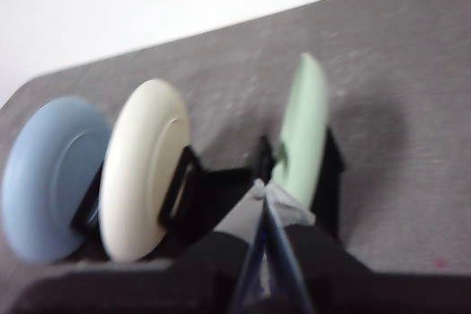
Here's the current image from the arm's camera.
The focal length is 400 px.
The blue plate located at (54, 175) has a depth from the camera of 44.4 centimeters.
Judging from the image, the blue plate located at (54, 175) is about 18.9 centimeters long.
